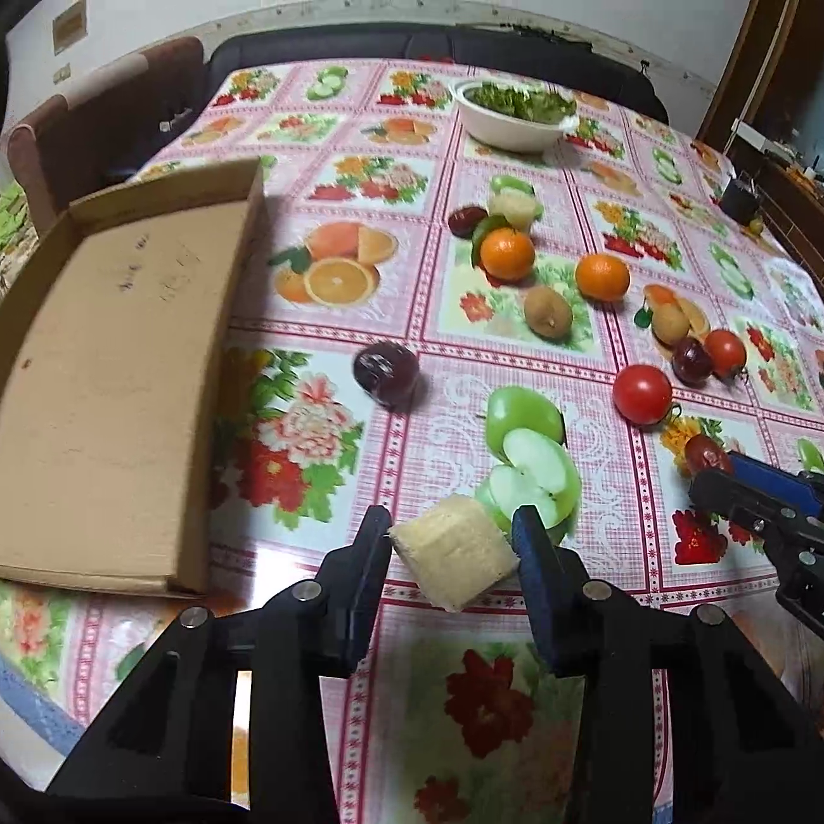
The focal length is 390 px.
* **object width the pale cut chunk located at (454, 547):** 3 cm
* **the pale cut chunk located at (454, 547) camera depth:** 10 cm
